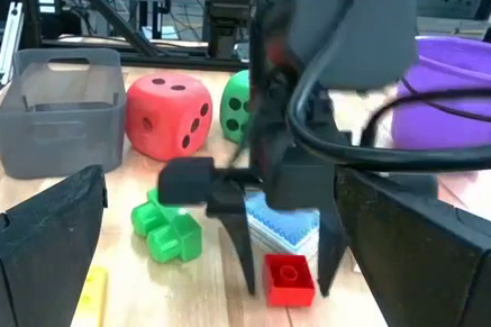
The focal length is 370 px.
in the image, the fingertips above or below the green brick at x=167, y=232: above
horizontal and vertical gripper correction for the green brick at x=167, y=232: 3.0 cm left, 13.1 cm down
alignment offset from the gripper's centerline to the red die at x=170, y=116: 3.5 cm left, 7.8 cm down
